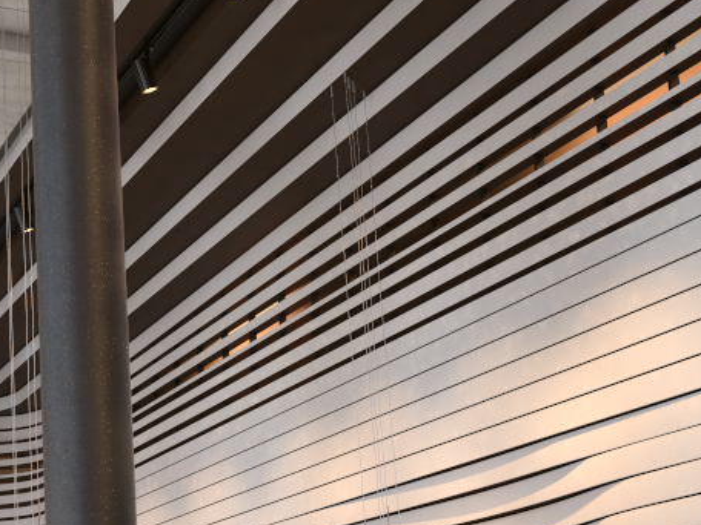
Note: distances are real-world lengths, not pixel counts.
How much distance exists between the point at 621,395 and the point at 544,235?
1320 millimetres

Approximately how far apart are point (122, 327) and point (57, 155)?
30.7 inches

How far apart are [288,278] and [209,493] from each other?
2285mm

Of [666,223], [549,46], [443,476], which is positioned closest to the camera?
[666,223]

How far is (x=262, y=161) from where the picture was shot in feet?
35.7

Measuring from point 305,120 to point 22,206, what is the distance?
3338 millimetres

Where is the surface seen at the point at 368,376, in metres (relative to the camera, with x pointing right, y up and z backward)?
(0.13, -0.85, -10.17)

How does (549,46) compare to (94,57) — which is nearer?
(94,57)

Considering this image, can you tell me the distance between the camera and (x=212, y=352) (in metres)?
12.8

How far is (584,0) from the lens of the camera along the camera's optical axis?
838 cm

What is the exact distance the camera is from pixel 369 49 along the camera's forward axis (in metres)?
9.28

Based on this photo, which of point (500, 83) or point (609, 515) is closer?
point (609, 515)

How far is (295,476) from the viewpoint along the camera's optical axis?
433 inches

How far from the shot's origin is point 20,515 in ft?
55.9

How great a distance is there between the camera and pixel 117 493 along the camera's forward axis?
209 inches

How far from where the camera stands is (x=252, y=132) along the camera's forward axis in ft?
35.2

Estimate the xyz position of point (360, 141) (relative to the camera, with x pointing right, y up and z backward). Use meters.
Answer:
(0.06, 0.87, -10.24)

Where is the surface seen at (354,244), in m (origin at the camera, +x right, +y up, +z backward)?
(0.02, 0.13, -10.76)

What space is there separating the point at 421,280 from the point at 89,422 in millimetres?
4610

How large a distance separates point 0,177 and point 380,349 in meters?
3.86

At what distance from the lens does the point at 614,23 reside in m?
8.31

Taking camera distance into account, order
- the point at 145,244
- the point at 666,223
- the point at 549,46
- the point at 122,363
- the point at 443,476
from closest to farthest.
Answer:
the point at 122,363
the point at 666,223
the point at 549,46
the point at 443,476
the point at 145,244

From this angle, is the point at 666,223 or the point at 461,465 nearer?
the point at 666,223
